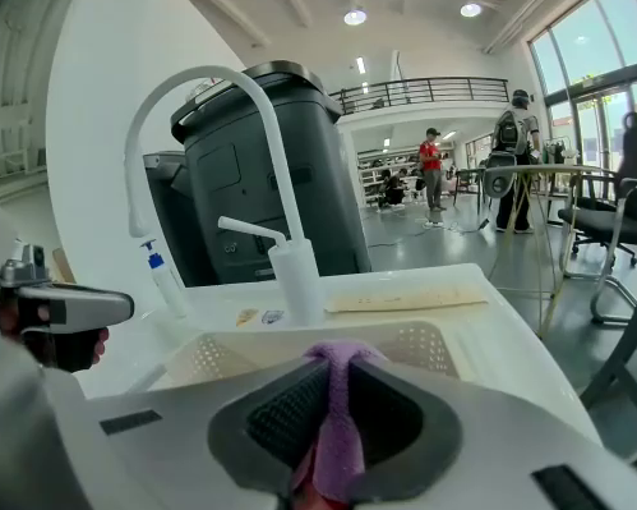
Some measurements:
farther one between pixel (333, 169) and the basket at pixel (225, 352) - pixel (333, 169)
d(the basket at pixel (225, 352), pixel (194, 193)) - 57.9 centimeters
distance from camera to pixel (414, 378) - 6.6 centimeters
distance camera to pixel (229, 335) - 26.3 centimeters
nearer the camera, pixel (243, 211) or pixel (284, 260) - pixel (284, 260)
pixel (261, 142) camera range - 49.5 centimeters
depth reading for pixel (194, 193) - 61.5 centimeters
